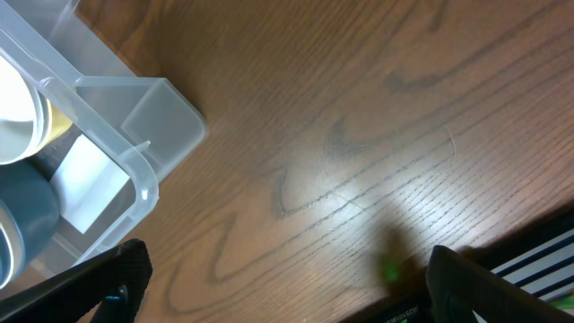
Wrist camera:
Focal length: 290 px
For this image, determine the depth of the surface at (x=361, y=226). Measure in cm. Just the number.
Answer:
30.6
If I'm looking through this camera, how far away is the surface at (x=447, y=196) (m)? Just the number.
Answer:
0.279
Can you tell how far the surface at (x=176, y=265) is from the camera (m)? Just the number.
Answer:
0.369
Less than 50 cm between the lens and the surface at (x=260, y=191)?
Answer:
Yes.
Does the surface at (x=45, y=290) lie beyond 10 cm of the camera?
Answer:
No.
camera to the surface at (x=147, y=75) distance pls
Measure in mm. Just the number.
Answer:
284
